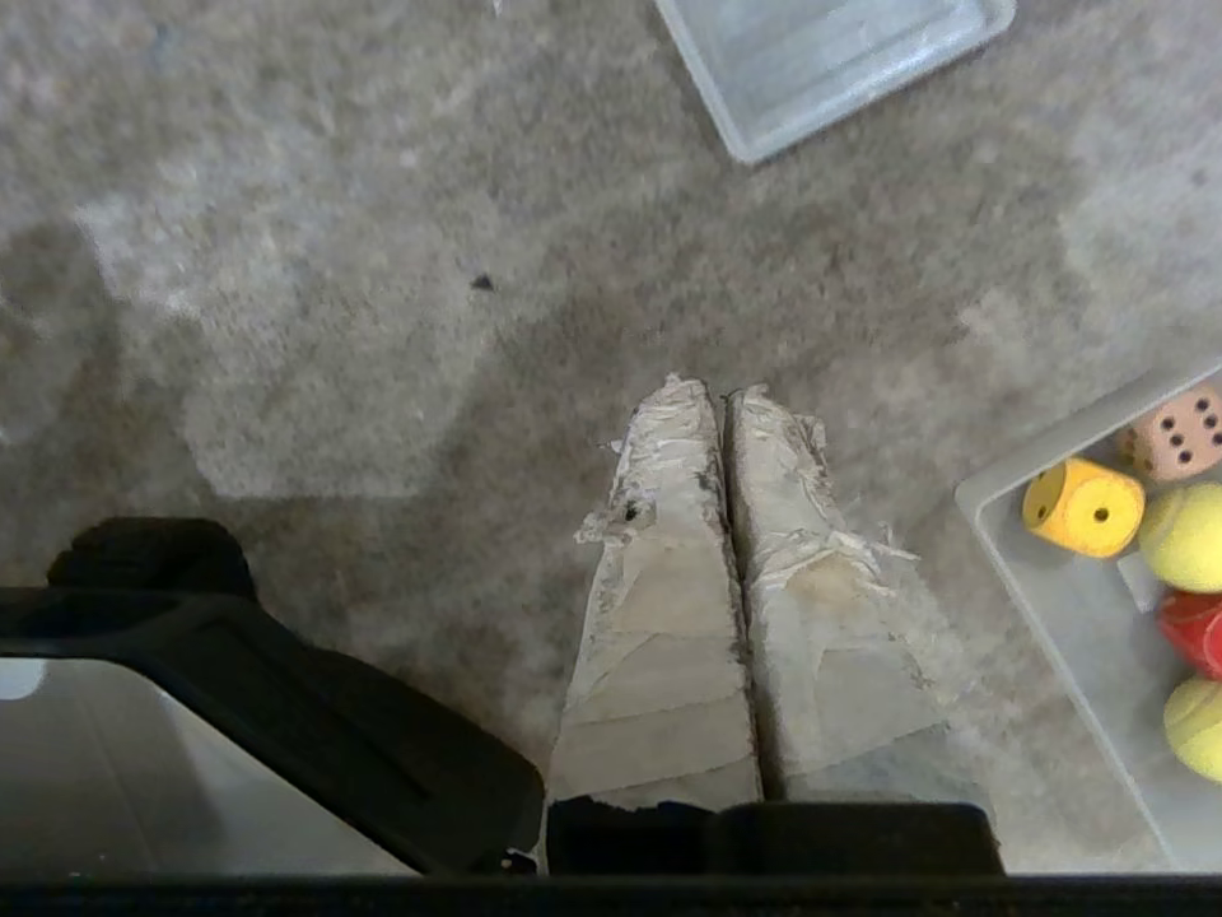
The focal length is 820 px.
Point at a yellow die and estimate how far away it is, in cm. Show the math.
Pixel: (1082, 501)
Edge pixels: (1068, 547), (1099, 465)
Apparent size = √((1099 - 1068)² + (547 - 465)²) = 88 px
Physical size ≈ 5.1 cm
Distance from the camera = focal length × physical size / apparent size = 820 × 5.1 / 88 = 47.5 cm
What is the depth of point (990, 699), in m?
0.55
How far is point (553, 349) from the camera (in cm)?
52.5
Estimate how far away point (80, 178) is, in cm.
52.4
